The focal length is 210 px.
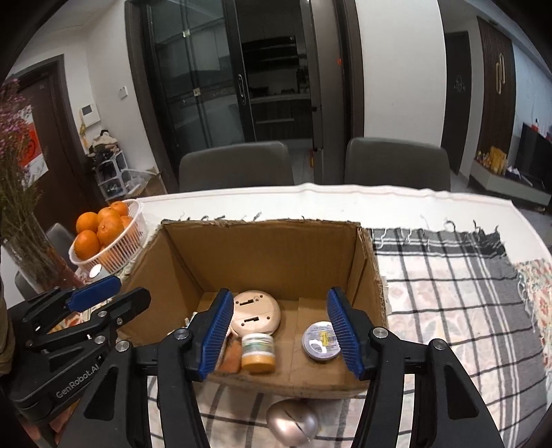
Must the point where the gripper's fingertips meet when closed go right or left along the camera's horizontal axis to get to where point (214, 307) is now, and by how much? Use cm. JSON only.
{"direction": "left", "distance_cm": 3.3}

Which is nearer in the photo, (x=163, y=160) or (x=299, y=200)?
(x=299, y=200)

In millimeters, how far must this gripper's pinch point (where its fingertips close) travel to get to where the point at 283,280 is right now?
141

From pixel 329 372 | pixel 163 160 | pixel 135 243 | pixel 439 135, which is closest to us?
pixel 329 372

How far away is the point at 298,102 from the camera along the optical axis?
2.611 metres

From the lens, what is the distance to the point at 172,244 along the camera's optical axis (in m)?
0.249

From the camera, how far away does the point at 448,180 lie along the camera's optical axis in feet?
1.666

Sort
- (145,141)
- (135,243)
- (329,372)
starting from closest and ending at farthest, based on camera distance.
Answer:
(329,372) → (135,243) → (145,141)

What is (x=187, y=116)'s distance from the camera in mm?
1289

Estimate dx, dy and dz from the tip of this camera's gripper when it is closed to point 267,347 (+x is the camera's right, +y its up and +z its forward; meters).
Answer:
(-0.014, -0.089, 0.090)

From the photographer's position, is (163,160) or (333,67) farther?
(163,160)

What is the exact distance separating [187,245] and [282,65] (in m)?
3.482

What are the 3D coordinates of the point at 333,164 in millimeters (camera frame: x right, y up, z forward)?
(415, 564, 1540)

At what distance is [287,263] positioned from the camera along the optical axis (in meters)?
0.246

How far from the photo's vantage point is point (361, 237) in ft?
0.610

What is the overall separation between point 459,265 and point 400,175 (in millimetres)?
340

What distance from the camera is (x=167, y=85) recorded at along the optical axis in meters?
1.104

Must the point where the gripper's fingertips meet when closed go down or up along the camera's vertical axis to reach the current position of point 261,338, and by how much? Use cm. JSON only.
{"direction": "down", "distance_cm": 8.1}

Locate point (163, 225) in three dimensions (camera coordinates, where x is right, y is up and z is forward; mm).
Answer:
(-141, 15, 231)

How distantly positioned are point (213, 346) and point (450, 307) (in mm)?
350

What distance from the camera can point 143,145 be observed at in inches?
52.77

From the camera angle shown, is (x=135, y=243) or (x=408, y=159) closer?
(x=135, y=243)

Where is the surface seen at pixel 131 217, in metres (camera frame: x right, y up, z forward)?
(-0.403, 0.053, 0.477)

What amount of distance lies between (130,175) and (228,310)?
1.843 meters

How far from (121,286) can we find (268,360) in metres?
0.171

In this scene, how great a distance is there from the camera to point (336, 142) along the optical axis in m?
1.416

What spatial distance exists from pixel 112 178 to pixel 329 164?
1.774 m
